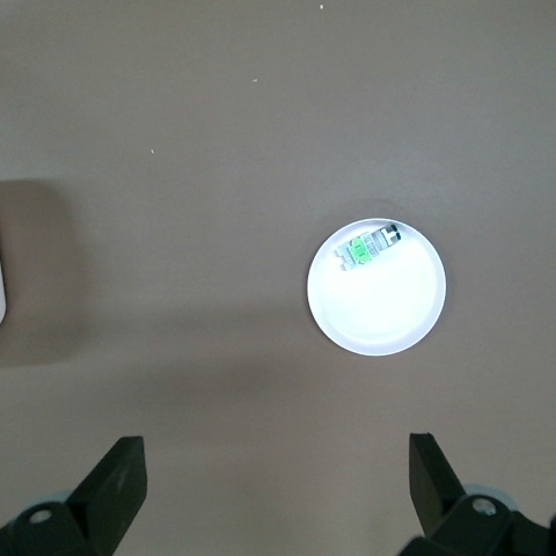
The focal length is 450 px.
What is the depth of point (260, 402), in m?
0.632
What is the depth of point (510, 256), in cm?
60.7
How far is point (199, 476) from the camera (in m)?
0.644
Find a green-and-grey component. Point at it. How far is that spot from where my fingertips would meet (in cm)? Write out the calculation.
Where the fingertips would meet: at (277, 443), depth: about 16.4 cm
Green-and-grey component: at (357, 251), depth: about 58.0 cm
Ahead = object depth - fingertip depth = 58.0 - 16.4 = 41.6 cm
Right of the fingertips: about 7.5 cm
Down from the fingertips: about -9.6 cm
Distance = sqrt(ahead^2 + right^2 + down^2) = sqrt(41.6^2 + 7.5^2 + (-9.6)^2) = 43.3 cm
